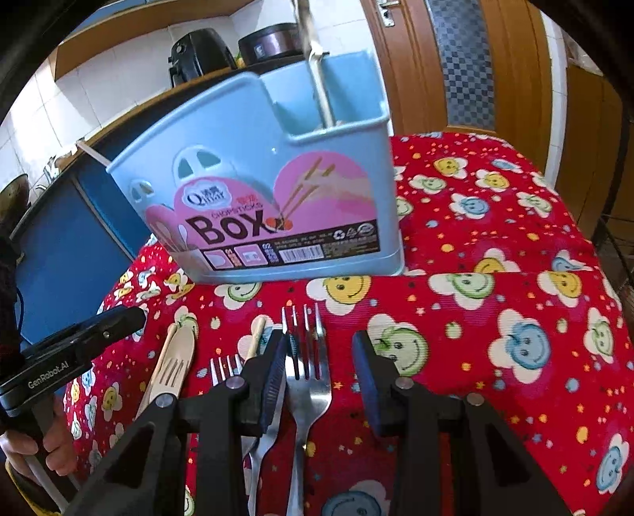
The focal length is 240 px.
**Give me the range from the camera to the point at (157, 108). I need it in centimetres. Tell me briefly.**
I'd say 41.2 centimeters.

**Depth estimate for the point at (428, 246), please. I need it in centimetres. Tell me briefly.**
Its depth is about 16.8 centimeters.

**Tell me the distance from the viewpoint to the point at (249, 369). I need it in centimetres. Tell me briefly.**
Close to 8.7 centimeters.

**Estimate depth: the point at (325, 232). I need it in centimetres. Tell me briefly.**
13.3 centimeters from the camera.

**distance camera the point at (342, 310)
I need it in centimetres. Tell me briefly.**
The camera is 13.7 centimeters from the point at (342, 310).

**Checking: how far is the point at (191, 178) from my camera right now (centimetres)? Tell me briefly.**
About 11.1 centimeters.

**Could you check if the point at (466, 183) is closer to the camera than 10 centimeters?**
Nope.

